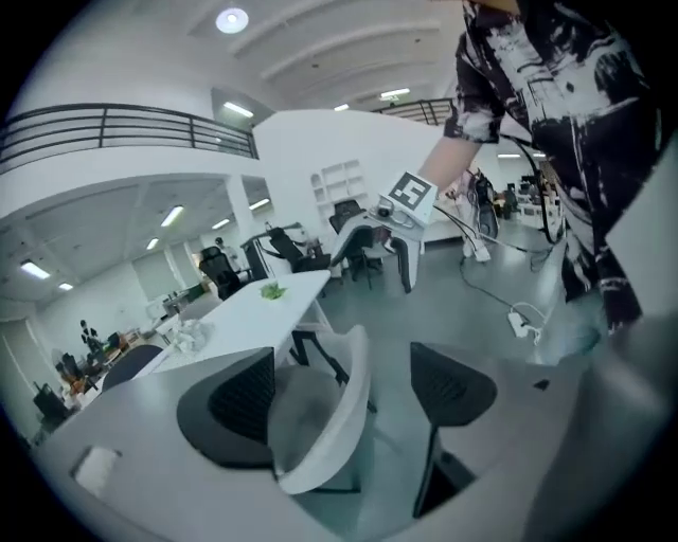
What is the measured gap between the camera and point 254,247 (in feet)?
7.995

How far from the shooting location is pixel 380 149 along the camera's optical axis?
8.286 ft

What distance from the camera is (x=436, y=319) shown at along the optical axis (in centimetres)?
128.0

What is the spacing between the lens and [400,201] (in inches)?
9.51

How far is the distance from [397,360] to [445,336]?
1.432 ft

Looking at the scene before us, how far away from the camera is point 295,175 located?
3.154 metres

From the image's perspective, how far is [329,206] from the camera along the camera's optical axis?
307.9 centimetres

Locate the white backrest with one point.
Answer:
(349, 411)

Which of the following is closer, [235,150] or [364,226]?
[364,226]

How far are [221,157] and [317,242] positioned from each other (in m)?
2.538

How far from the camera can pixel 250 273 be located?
2.545 meters

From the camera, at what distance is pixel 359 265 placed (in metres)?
2.703

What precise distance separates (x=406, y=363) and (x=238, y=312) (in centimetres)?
110.7

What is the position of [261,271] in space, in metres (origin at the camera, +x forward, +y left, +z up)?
(2.518, 1.341, -0.042)

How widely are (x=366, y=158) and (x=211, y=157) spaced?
2.856 meters

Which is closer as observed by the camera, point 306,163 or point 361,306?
point 361,306

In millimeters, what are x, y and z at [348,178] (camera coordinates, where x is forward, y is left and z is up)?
(2813, -135, 1743)
